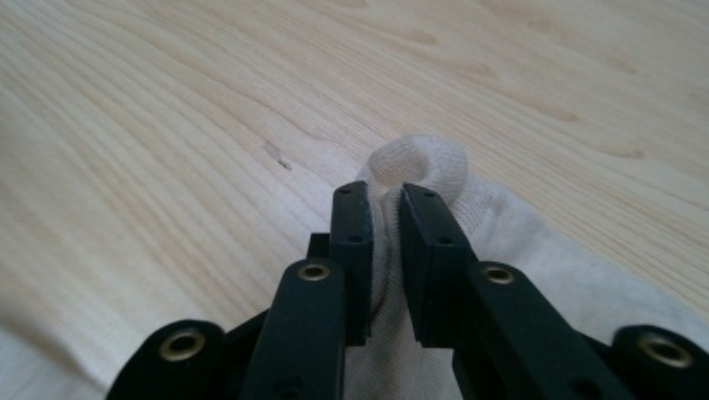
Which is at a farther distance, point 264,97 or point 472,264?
point 264,97

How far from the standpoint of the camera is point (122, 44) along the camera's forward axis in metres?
0.194

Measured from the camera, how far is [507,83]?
0.197 meters

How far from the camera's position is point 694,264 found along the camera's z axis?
15.1cm

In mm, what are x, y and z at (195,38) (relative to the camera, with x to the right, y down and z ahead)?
(-84, -85, 198)

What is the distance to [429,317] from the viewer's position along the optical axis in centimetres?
8.0

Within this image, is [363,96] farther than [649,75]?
No

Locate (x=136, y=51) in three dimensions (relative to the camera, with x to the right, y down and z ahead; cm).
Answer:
(-11.2, -7.6, 19.1)

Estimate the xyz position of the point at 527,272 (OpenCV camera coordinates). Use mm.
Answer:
(62, 26, 134)

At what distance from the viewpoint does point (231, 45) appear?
197mm

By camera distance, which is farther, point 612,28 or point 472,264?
point 612,28

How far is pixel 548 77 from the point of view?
20.2 cm

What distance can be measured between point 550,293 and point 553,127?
9.2cm

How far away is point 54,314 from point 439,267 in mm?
131

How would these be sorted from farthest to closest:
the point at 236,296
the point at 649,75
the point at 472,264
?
the point at 649,75 > the point at 236,296 > the point at 472,264

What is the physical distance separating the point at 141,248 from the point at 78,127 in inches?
2.80

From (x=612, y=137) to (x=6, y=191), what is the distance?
0.878 feet

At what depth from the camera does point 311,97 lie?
182 mm

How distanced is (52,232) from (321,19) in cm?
16.5

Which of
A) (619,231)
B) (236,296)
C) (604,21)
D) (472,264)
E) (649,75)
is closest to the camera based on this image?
(472,264)

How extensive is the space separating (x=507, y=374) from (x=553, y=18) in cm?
24.2

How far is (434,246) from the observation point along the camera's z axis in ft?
0.251

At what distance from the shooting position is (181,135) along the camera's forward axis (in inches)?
6.55
